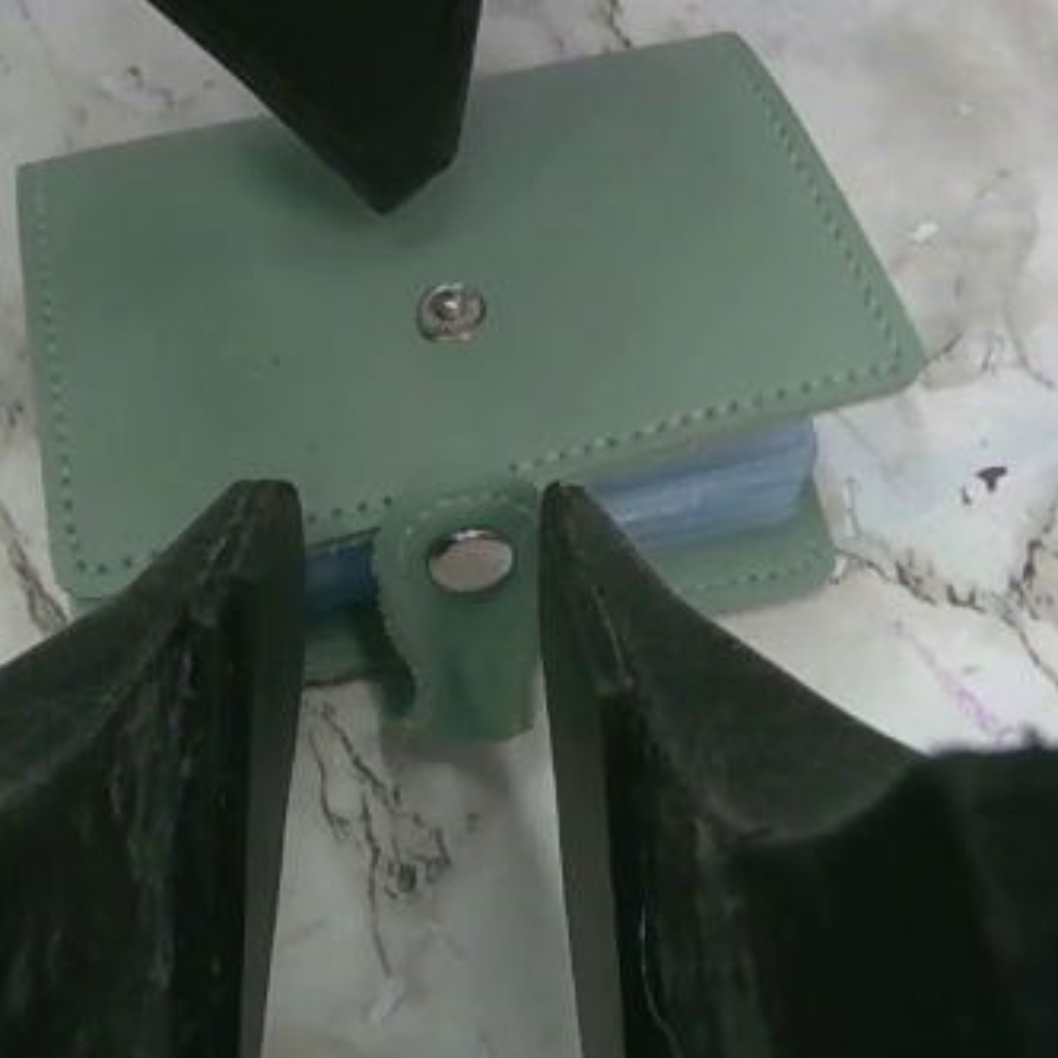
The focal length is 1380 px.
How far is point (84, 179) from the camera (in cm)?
18.7
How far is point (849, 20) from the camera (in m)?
0.225
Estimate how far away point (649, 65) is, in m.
0.190
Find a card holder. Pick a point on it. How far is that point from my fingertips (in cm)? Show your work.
Where the fingertips would meet: at (416, 514), depth: about 14.9 cm
Card holder: at (611, 306), depth: about 17.1 cm
Forward = object depth - fingertip depth = 17.1 - 14.9 = 2.2 cm
Right of the fingertips: about 2.3 cm
Down from the fingertips: about -2.3 cm
Straight-line distance = sqrt(forward^2 + right^2 + down^2) = sqrt(2.2^2 + 2.3^2 + (-2.3)^2) = 3.9 cm
